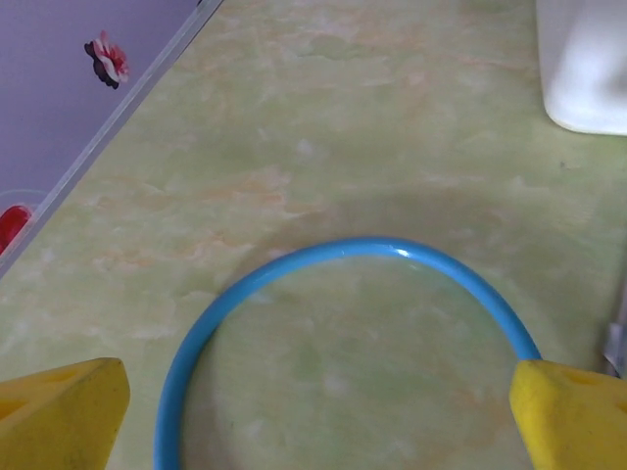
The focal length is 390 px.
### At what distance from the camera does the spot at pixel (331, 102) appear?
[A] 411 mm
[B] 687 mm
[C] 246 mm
C

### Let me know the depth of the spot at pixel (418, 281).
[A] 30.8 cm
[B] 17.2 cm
B

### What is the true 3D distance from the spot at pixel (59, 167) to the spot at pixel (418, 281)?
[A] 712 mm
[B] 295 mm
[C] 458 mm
B

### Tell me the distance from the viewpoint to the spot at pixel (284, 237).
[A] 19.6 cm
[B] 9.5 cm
A

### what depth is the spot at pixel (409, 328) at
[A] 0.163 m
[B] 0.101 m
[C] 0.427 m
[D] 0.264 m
A

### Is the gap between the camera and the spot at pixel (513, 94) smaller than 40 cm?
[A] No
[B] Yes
B

